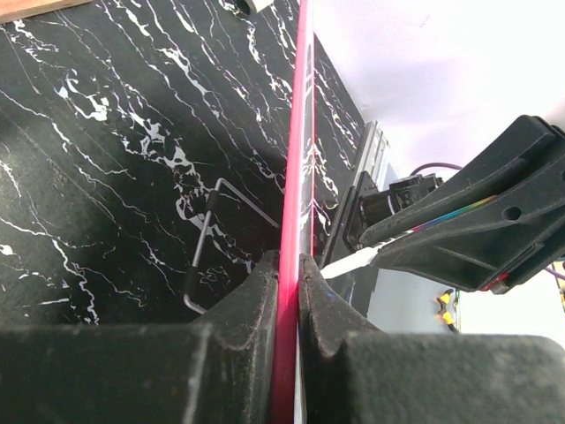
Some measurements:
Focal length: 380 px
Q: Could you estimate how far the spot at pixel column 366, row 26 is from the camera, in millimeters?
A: ~744 mm
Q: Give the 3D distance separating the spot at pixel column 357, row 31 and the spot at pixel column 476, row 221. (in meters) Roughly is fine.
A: ~0.66 m
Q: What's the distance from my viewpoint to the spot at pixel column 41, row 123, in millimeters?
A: ~279 mm
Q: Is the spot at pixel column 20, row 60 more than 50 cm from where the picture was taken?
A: No
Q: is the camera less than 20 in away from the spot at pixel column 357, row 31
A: No
